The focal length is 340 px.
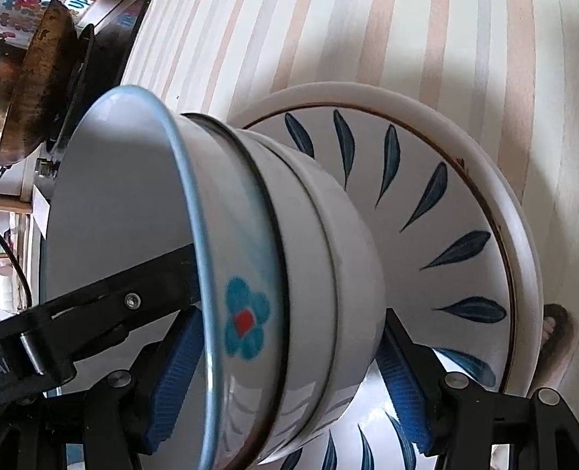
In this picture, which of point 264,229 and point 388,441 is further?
point 388,441

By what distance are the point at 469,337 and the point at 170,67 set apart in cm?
34.5

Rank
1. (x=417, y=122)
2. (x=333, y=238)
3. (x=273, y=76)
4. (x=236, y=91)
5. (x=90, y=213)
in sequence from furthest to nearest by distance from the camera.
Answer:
(x=236, y=91)
(x=273, y=76)
(x=90, y=213)
(x=417, y=122)
(x=333, y=238)

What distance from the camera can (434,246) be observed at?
0.11 m

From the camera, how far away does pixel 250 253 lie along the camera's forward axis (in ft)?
0.22

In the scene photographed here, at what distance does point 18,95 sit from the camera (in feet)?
1.01

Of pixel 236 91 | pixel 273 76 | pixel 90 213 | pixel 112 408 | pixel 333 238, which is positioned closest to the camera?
pixel 112 408

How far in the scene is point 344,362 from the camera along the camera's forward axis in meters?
0.09

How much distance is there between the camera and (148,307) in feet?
0.32

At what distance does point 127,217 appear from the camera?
0.464 ft

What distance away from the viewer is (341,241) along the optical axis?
0.293 ft

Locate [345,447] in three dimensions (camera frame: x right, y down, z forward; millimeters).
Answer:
(26, 98, 130)

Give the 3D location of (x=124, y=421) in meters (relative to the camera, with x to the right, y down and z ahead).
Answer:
(-0.038, 0.044, 0.063)

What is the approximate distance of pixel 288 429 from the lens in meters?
0.08

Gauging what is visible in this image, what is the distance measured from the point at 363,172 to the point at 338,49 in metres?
0.10

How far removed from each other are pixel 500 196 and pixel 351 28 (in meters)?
0.14

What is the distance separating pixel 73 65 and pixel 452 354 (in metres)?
0.55

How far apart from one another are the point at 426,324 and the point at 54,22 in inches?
21.81

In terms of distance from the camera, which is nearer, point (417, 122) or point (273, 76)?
point (417, 122)

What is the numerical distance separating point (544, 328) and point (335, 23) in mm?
199

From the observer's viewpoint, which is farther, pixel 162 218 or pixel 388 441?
pixel 162 218

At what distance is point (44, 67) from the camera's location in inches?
12.76

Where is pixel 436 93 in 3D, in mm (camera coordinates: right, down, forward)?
(71, -67, 139)
